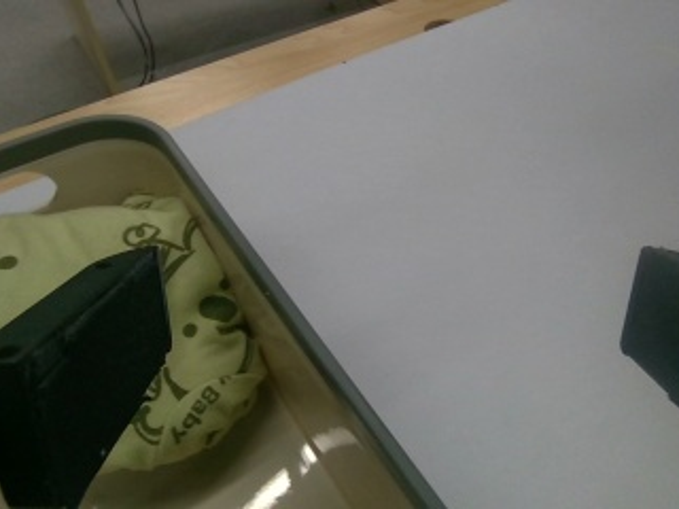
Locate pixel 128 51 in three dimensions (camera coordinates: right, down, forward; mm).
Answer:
(-798, -767, 1745)

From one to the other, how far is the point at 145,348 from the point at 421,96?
13.97 inches

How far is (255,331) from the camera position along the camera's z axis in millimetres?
202

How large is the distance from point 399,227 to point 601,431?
0.155 metres

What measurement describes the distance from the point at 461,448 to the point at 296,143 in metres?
0.237

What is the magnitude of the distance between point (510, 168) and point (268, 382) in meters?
0.227

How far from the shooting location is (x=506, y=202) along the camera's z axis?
310 mm

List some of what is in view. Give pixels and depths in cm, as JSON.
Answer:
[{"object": "pale green cloth", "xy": [183, 350], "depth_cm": 18.7}, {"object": "beige basket", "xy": [247, 249], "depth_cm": 16.9}]

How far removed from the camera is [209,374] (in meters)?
0.183

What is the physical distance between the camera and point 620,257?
281mm

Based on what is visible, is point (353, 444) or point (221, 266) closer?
point (353, 444)

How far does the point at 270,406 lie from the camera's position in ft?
0.725

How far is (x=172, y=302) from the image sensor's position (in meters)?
0.193

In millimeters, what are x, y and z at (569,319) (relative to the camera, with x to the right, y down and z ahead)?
(129, 36, 255)

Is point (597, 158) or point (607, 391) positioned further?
point (597, 158)

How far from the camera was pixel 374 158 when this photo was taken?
337mm

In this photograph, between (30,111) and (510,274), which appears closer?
(510,274)

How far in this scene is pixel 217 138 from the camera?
1.149ft
